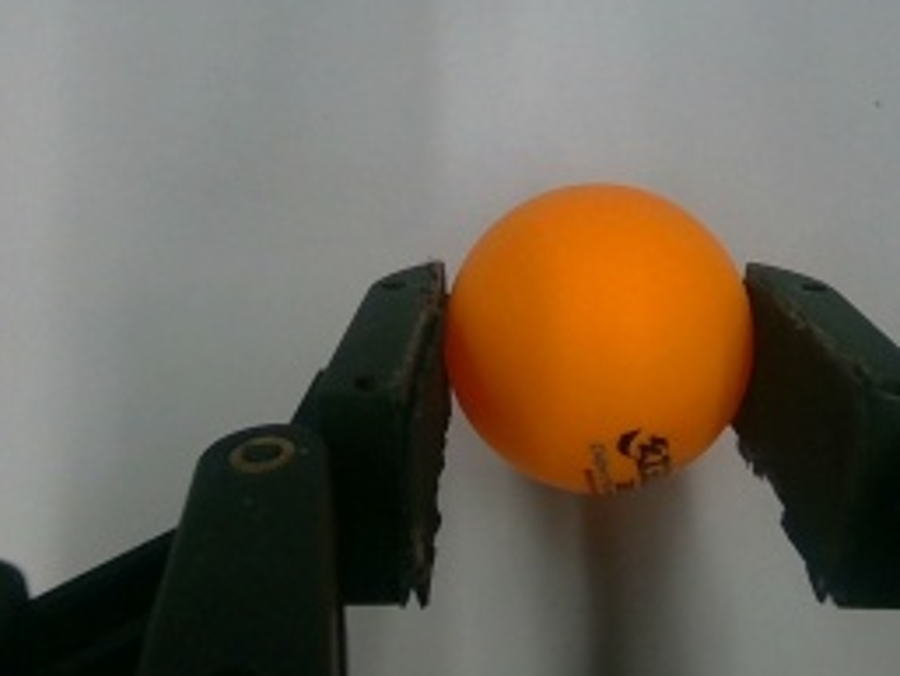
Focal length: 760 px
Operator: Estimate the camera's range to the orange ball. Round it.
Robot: Close to 3 in.
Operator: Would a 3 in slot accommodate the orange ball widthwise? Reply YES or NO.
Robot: YES.
